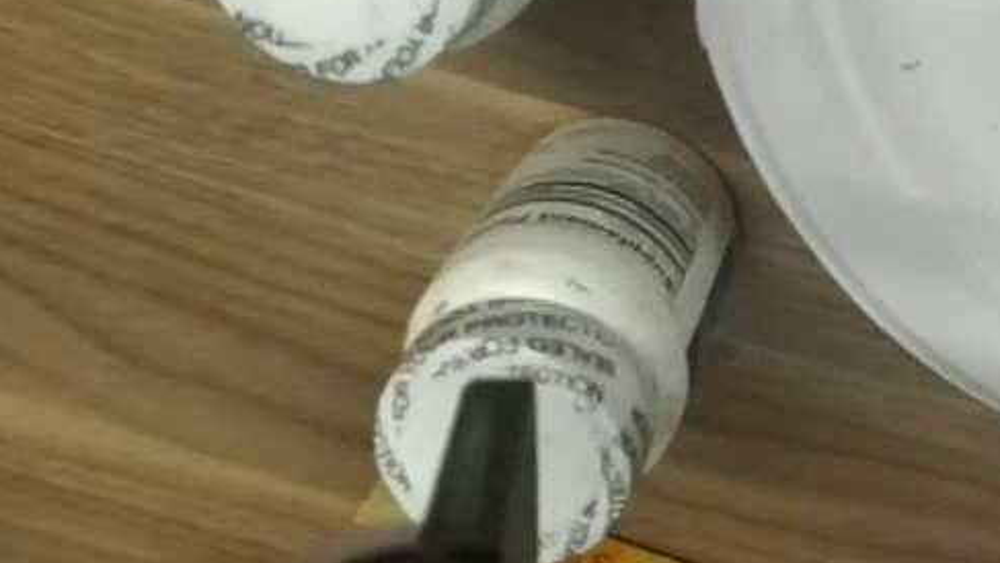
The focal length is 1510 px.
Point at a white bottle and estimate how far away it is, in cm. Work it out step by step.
Pixel: (575, 286)
Opposite edges: (432, 285), (688, 382)
Size in pixels = √((688 − 432)² + (382 − 285)²) = 274 px
True size ≈ 4.3 cm
Distance from the camera = focal length × true size / size in pixels = 1510 × 4.3 / 274 = 23.7 cm
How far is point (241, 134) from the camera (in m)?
0.304
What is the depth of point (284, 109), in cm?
30.0
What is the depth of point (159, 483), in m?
0.347
